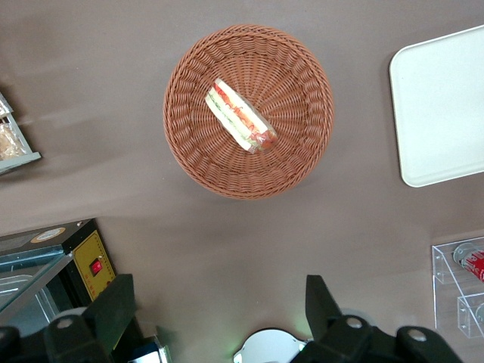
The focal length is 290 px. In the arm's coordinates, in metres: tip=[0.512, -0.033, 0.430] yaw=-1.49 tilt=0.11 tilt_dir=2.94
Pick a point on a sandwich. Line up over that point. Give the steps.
Sandwich: at (240, 116)
Spot straight below the gripper: (242, 154)
Error right in the image ≈ 0.000 m
Error up in the image ≈ 0.075 m
Image right, in the arm's axes = (cos(yaw), sin(yaw)) = (cos(-1.49), sin(-1.49)) = (0.081, -0.997)
Image up, in the arm's axes = (-sin(yaw), cos(yaw)) = (0.997, 0.081)
Move = error right * image right + error up * image up = 0.000 * (0.081, -0.997) + 0.075 * (0.997, 0.081) = (0.075, 0.006) m
Target = tip + move = (0.512, -0.033) + (0.075, 0.006) = (0.587, -0.027) m
Distance to move = sqrt(0.075^2 + 0.006^2) = 0.075 m
Lined up to begin with (within 0.02 m)? 0.075 >= 0.02, so no
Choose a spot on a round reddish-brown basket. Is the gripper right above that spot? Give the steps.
Round reddish-brown basket: at (190, 99)
Spot straight below the gripper: (242, 154)
Error right in the image ≈ -0.095 m
Error up in the image ≈ 0.104 m
Image right, in the arm's axes = (cos(yaw), sin(yaw)) = (cos(-1.49), sin(-1.49)) = (0.081, -0.997)
Image up, in the arm's axes = (-sin(yaw), cos(yaw)) = (0.997, 0.081)
Move = error right * image right + error up * image up = -0.095 * (0.081, -0.997) + 0.104 * (0.997, 0.081) = (0.096, 0.103) m
Target = tip + move = (0.512, -0.033) + (0.096, 0.103) = (0.608, 0.070) m
Distance to move = sqrt(0.096^2 + 0.103^2) = 0.141 m
Lined up (within 0.02 m)? 0.141 >= 0.02, so no
